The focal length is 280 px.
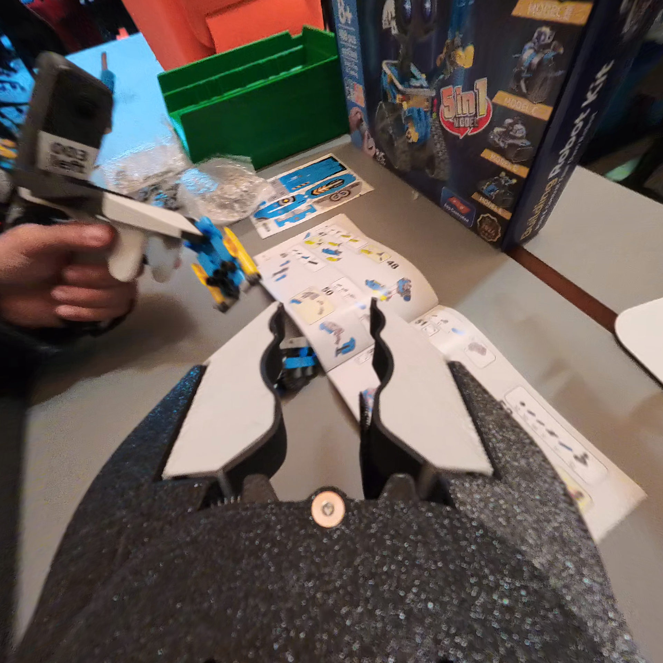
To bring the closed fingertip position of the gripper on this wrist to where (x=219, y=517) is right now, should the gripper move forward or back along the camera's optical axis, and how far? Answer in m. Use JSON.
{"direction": "back", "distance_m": 0.102}

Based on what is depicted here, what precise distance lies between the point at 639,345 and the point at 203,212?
45.7cm

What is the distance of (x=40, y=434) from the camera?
0.829 ft

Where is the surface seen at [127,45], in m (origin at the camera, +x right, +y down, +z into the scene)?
(-0.802, -1.128, 1.095)

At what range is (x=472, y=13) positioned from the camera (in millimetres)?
198

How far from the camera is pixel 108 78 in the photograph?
2.861 ft

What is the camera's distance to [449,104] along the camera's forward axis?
0.255 metres

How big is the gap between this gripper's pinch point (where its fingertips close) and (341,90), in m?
0.445

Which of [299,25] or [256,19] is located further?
[299,25]

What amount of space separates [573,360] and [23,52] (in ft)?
11.643

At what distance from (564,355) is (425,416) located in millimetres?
227

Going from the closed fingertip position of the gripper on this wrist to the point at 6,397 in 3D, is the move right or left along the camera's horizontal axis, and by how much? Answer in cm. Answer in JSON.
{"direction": "left", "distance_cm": 30.3}

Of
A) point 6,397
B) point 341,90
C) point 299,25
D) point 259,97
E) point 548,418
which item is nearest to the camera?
point 548,418

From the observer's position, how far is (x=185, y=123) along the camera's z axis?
363 mm

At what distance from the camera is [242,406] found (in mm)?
77

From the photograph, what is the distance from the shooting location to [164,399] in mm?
79

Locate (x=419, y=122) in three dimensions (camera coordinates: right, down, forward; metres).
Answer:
(0.095, -0.225, 0.300)

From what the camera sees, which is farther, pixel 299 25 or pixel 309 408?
pixel 299 25

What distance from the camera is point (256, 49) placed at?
19.39 inches

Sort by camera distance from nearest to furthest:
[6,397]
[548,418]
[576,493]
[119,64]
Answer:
[576,493]
[548,418]
[6,397]
[119,64]

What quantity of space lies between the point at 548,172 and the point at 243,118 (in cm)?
38.2

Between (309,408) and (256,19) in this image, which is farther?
(256,19)

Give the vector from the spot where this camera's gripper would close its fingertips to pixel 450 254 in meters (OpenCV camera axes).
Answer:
(0.130, -0.069, 0.152)

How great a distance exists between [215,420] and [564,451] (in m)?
0.232

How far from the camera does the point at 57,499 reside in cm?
22.1

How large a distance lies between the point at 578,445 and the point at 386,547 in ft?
0.725

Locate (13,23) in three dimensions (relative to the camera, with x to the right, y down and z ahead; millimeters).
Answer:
(-2088, -2018, 1825)
